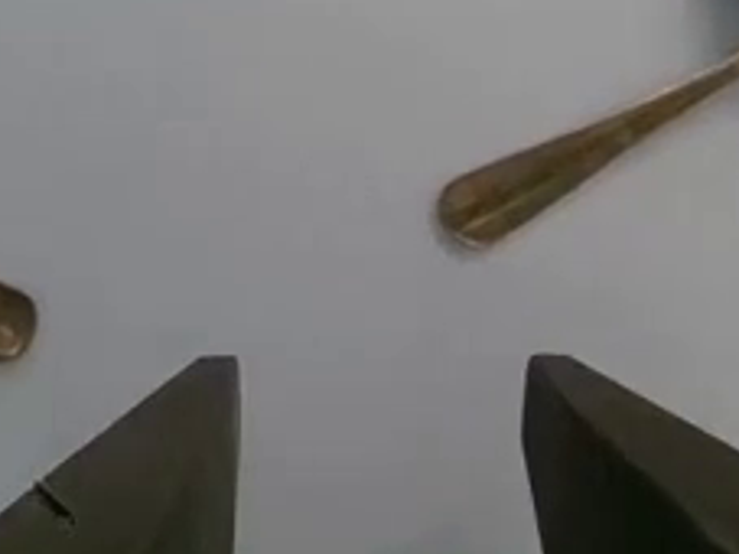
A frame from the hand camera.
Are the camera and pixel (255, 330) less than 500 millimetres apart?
Yes.
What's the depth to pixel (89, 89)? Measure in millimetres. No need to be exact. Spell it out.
Two hundred fifty-three millimetres.
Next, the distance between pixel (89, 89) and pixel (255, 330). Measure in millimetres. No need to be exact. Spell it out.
Seventy-two millimetres.
